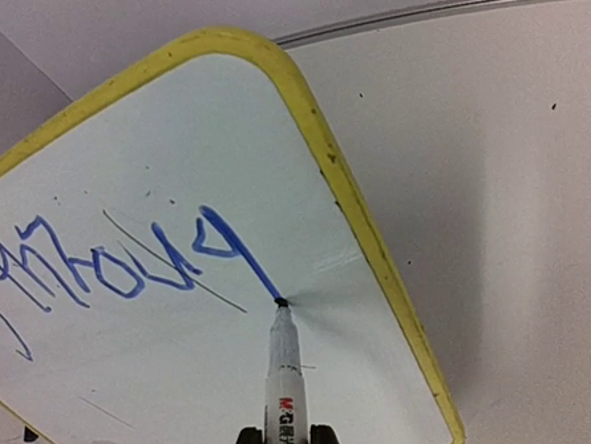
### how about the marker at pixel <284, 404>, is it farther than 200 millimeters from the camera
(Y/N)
N

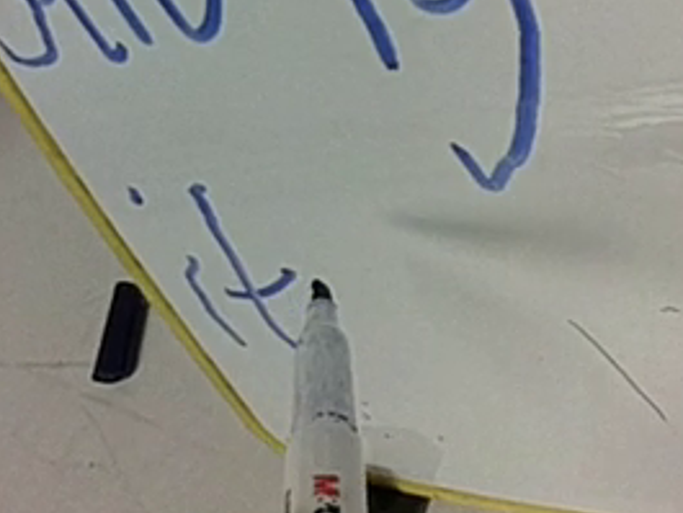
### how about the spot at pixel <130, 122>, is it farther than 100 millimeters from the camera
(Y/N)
Y

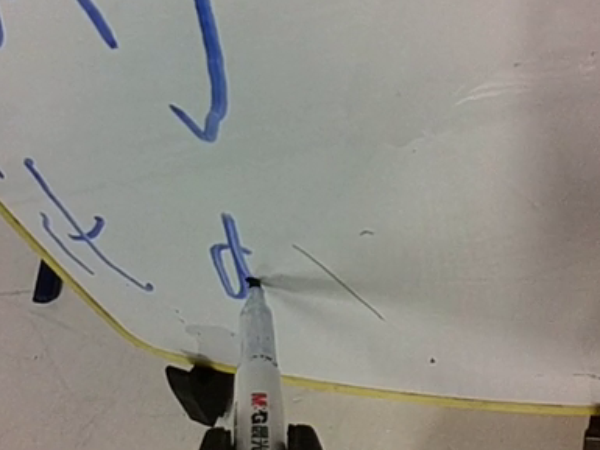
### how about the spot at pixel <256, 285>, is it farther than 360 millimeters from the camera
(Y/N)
N

